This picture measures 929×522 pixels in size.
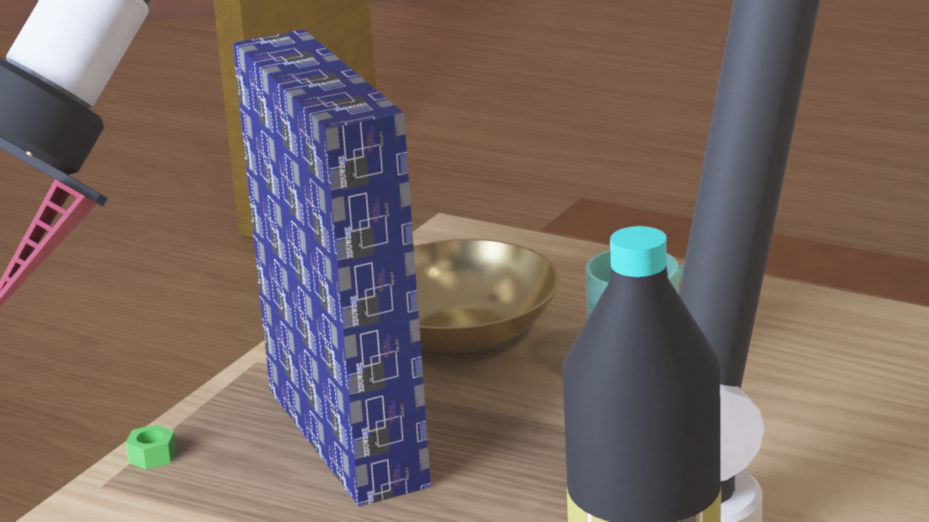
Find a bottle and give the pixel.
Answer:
(641, 399)

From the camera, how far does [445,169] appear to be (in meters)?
4.127

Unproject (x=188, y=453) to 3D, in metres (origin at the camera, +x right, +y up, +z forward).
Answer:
(-0.205, -0.143, 1.606)

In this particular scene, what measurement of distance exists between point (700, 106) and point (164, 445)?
2881mm

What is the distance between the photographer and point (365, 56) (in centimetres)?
405.0

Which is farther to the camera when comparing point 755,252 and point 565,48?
point 565,48

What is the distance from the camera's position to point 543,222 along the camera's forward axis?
152.72 inches

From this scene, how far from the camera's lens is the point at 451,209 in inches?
155.75

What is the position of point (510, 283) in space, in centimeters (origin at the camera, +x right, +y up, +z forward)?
(3.8, -1.8, 179.7)

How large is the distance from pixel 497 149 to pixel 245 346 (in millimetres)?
886

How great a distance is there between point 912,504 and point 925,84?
9.882 ft

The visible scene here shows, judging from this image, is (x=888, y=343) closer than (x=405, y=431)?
No

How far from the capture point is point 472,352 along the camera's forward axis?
1730 millimetres

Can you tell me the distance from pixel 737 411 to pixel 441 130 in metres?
2.940

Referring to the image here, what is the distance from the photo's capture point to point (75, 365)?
11.407 feet

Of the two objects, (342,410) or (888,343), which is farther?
(888,343)

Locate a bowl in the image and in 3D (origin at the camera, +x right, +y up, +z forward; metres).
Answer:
(479, 293), at (0.012, -0.027, 1.804)

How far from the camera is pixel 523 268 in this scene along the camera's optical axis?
5.882 ft

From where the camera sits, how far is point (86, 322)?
11.859 feet
